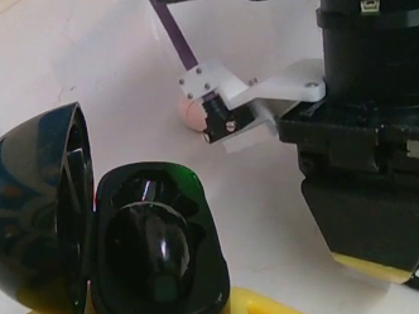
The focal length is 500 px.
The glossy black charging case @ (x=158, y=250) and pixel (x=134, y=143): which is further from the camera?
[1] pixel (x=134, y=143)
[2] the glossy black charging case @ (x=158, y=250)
1
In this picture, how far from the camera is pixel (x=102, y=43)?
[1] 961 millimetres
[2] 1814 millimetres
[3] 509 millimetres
3
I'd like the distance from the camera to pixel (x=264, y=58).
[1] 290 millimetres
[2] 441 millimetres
2
